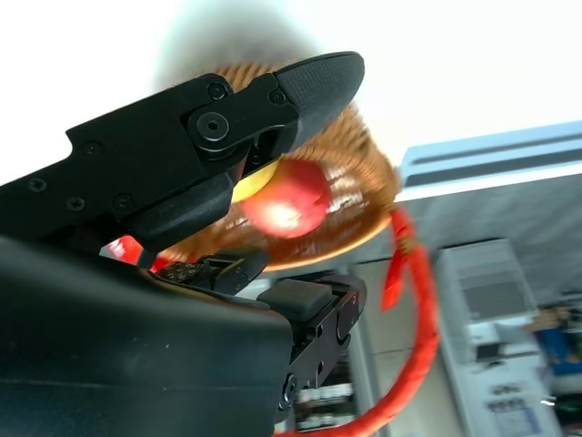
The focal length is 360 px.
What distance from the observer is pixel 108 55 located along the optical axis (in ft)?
0.74

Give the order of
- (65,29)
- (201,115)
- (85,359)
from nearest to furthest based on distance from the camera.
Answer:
(85,359) < (201,115) < (65,29)

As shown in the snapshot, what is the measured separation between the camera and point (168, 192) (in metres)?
0.07

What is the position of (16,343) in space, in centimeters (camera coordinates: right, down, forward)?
(-3.9, 1.7, 5.0)

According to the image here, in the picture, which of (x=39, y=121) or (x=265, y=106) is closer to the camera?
(x=265, y=106)

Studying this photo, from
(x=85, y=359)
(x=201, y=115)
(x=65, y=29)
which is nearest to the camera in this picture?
(x=85, y=359)

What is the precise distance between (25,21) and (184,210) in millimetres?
208

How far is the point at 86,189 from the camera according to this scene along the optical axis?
0.07 m

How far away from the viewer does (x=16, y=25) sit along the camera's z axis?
20.1 cm

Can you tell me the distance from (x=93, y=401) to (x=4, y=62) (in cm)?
25.4

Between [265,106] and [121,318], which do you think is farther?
[265,106]

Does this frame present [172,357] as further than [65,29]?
No

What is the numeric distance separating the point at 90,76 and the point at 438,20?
0.24 m

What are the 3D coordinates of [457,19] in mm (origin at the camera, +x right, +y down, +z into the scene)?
(117, -144, 252)

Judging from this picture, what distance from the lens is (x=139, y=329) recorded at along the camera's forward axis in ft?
0.20

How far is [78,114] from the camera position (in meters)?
0.27

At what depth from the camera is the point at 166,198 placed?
0.07 meters

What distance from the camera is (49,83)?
9.38 inches

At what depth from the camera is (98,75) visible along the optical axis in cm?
23.8

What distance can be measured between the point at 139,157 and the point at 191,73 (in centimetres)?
20.3

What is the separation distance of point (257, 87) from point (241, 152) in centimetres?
1.7

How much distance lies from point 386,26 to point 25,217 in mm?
256

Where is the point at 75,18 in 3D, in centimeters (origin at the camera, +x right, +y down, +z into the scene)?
(-12.5, -11.6, 20.3)
